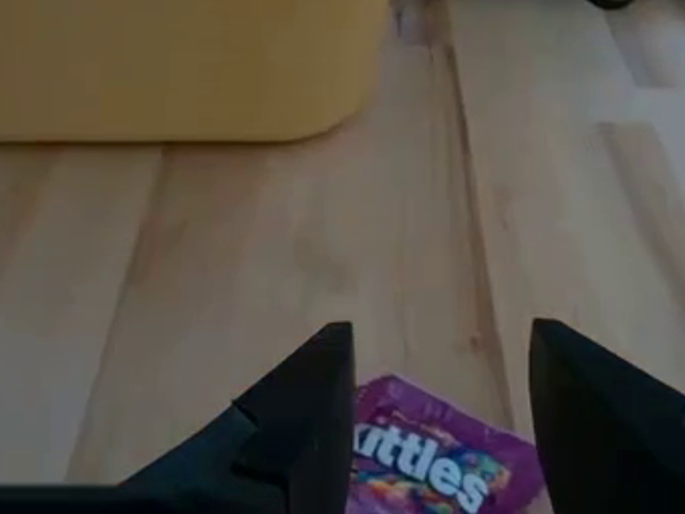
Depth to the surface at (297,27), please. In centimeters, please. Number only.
23.7
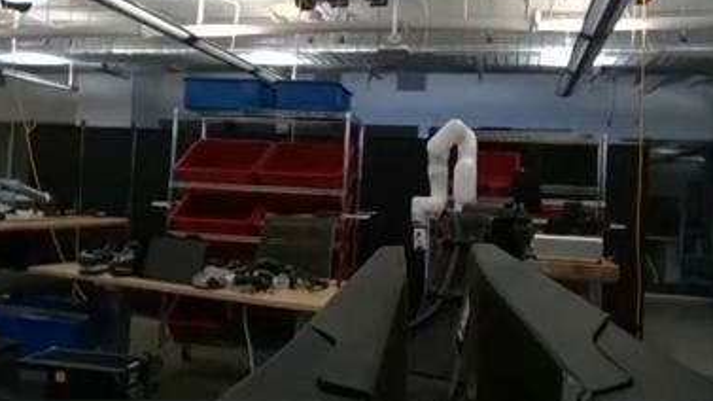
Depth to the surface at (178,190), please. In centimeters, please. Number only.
381.5
